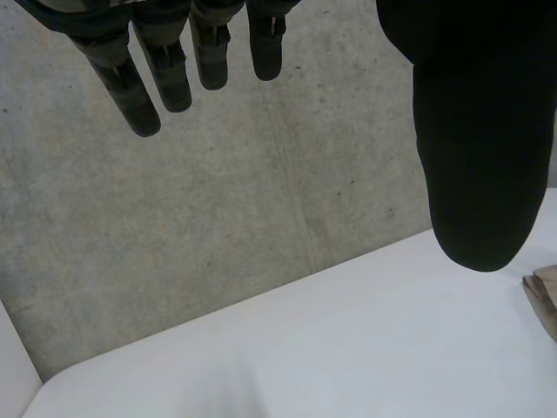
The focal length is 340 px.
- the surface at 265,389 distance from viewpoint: 444 millimeters
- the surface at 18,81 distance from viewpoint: 560 millimeters
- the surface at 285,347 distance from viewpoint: 518 millimeters
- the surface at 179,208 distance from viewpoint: 660 millimeters
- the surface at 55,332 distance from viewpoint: 634 millimeters
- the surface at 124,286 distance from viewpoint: 655 millimeters
